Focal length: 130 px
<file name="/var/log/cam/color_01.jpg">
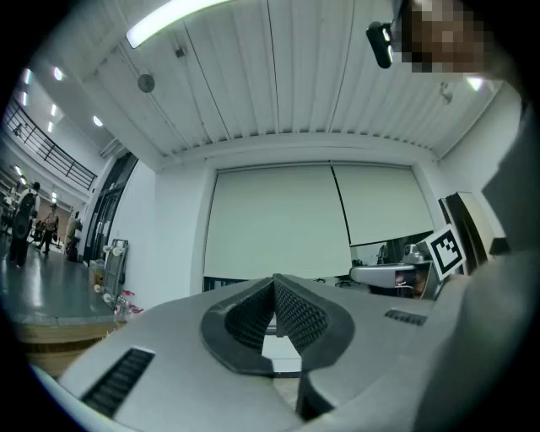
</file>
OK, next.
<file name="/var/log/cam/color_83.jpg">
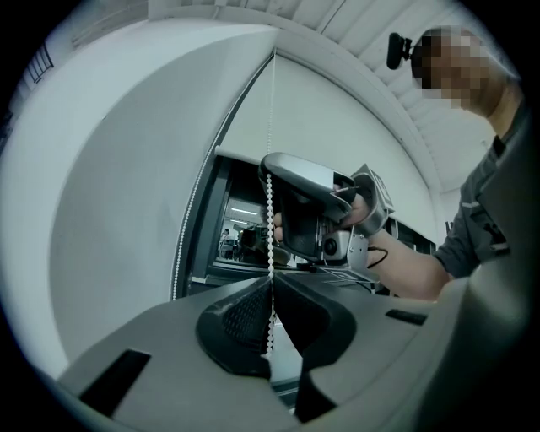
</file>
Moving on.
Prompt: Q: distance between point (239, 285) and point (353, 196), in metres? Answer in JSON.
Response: {"answer_m": 0.15}

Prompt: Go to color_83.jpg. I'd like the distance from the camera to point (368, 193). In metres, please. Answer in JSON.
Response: {"answer_m": 0.14}

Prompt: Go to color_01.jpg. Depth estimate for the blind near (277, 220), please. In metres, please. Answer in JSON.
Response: {"answer_m": 1.46}

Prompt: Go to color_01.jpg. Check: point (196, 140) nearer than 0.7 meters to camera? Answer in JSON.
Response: {"answer": false}

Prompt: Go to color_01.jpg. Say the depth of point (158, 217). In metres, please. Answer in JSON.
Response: {"answer_m": 1.42}

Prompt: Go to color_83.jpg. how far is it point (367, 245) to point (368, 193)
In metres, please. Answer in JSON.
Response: {"answer_m": 0.06}

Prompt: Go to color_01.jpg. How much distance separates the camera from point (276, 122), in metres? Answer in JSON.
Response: {"answer_m": 1.42}

